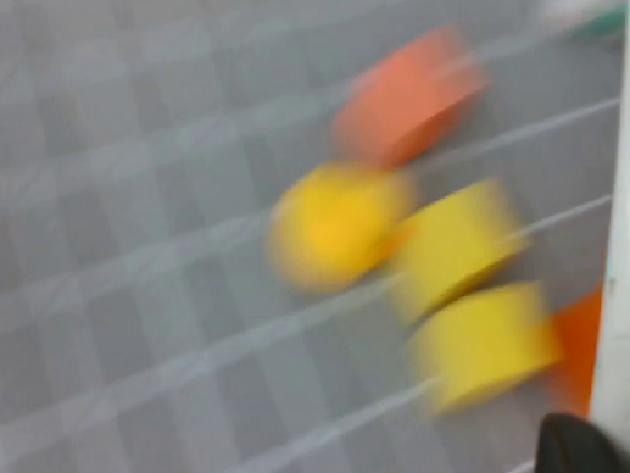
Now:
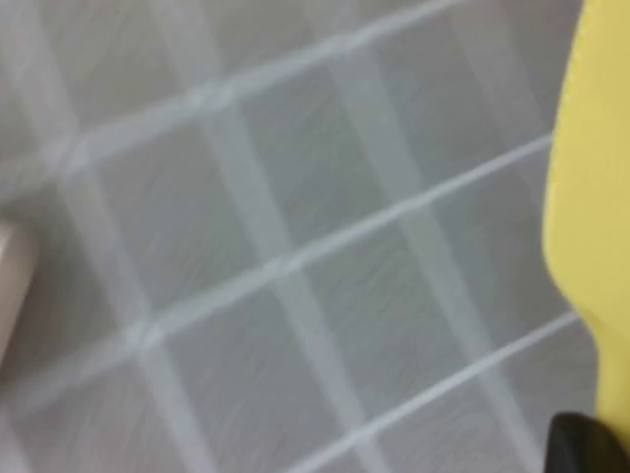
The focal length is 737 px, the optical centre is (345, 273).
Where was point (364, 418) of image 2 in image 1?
out of view
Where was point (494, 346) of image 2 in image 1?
out of view
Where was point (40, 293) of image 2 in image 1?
out of view
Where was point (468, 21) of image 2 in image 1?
out of view
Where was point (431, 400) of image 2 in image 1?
out of view
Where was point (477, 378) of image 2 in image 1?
out of view
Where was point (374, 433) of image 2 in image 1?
out of view
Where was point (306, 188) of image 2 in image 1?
out of view
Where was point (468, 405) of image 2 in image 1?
out of view
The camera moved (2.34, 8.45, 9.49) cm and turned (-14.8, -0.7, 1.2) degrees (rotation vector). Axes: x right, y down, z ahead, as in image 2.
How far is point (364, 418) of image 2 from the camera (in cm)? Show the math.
In image 1: out of view, so can't triangulate
Estimated depth ≈ 19.2 cm
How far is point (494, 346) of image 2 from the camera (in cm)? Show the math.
In image 1: out of view, so can't triangulate
Estimated depth ≈ 20.1 cm
